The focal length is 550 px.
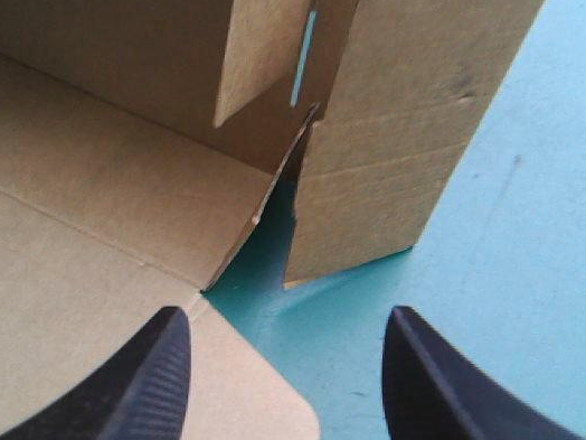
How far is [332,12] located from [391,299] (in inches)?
6.73

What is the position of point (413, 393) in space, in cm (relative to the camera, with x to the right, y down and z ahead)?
(2.1, 3.1, 10.0)

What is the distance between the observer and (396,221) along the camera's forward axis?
323mm

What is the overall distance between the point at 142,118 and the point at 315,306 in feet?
0.61

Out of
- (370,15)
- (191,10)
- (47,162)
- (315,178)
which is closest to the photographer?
(370,15)

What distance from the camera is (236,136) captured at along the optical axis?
0.37 metres

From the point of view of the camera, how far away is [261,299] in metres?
0.33

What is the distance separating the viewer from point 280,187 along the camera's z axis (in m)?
0.38

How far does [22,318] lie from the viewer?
309 mm

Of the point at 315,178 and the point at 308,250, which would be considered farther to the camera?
the point at 308,250

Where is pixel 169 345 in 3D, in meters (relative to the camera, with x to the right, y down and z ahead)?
(-0.022, 0.023, 0.101)

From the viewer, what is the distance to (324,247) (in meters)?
0.31

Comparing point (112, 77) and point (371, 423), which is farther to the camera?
point (112, 77)

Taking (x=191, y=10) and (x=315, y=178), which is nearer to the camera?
(x=315, y=178)

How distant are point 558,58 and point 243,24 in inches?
13.73

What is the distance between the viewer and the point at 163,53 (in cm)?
33.0

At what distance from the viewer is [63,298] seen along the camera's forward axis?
31.8 centimetres

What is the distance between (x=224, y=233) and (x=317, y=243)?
0.244 ft

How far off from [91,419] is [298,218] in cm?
20.3

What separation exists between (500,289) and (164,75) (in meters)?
0.25

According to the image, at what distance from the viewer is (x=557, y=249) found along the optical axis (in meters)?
0.37

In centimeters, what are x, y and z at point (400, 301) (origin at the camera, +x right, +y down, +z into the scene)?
(6.6, 5.0, 34.2)

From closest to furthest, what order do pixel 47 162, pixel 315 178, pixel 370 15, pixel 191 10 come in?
pixel 370 15
pixel 315 178
pixel 191 10
pixel 47 162
